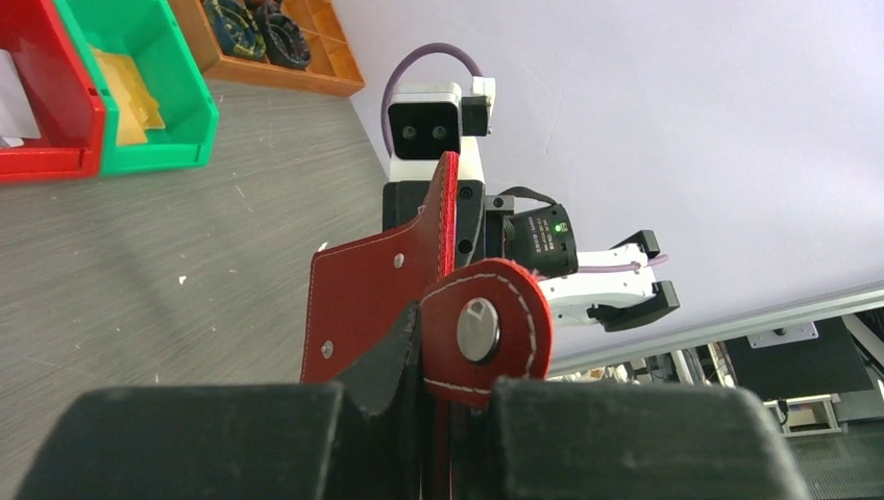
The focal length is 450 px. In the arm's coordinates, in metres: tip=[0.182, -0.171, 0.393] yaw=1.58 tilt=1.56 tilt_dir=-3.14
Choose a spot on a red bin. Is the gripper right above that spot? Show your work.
Red bin: at (59, 155)
Spot straight below the gripper: left of the picture
Offset right in the picture ≈ -0.090 m (measured parallel to the ground, though from here the point appears right of the landing spot)
Offset up in the picture ≈ 0.220 m
Picture right, in the arm's axes = (cos(yaw), sin(yaw)) = (cos(1.58), sin(1.58)) = (-0.009, 1.000)
Picture up, in the arm's axes = (-sin(yaw), cos(yaw)) = (-1.000, -0.009)
Move = offset right × picture right + offset up × picture up = -0.090 × (-0.009, 1.000) + 0.220 × (-1.000, -0.009) = (-0.219, -0.092) m
Target = tip + move = (0.182, -0.171) + (-0.219, -0.092) = (-0.037, -0.263) m
Length of the move = √((-0.219)² + (-0.092)²) = 0.238 m
Lined up (within 0.02 m)? 0.238 ≥ 0.02, so no
